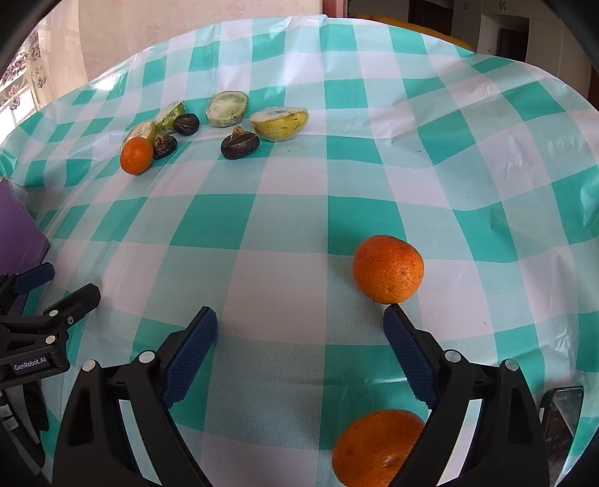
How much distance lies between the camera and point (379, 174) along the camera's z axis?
0.653 ft

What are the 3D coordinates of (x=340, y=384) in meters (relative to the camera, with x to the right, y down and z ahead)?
(0.019, 0.066, 0.098)

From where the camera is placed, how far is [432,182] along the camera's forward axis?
0.636 ft

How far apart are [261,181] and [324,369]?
0.156 m

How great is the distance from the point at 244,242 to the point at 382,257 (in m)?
0.090

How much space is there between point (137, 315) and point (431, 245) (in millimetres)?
208

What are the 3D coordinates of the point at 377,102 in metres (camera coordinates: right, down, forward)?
(0.102, -0.195, 0.251)

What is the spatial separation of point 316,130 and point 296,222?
15.2 cm

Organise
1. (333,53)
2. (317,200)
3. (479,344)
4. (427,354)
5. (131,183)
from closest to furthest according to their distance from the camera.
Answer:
(427,354), (479,344), (317,200), (131,183), (333,53)

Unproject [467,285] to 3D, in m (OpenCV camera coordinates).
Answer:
(0.115, 0.025, 0.128)

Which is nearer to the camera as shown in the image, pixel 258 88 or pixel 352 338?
pixel 352 338

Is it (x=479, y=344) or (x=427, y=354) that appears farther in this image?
(x=479, y=344)

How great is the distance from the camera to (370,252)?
4.31 inches

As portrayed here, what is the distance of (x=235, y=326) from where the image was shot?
0.117m

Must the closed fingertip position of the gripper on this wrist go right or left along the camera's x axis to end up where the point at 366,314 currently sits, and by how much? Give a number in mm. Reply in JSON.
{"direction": "right", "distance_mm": 35}

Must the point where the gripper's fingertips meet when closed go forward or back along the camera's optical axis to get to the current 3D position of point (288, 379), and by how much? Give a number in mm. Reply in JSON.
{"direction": "back", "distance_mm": 29}

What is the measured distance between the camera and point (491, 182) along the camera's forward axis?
0.488 feet

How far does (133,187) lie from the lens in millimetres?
203

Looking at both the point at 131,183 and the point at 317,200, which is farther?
the point at 131,183

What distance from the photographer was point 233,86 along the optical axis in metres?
0.285

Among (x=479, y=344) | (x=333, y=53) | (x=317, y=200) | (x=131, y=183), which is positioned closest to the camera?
(x=479, y=344)

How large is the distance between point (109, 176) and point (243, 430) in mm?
339

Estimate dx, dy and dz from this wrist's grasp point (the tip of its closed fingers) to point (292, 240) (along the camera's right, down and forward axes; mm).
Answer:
(-7, -42, 23)

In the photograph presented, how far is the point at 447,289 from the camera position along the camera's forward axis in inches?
5.02

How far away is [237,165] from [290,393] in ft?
0.652

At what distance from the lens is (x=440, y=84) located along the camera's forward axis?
198 mm

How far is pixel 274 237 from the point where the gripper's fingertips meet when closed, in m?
0.054
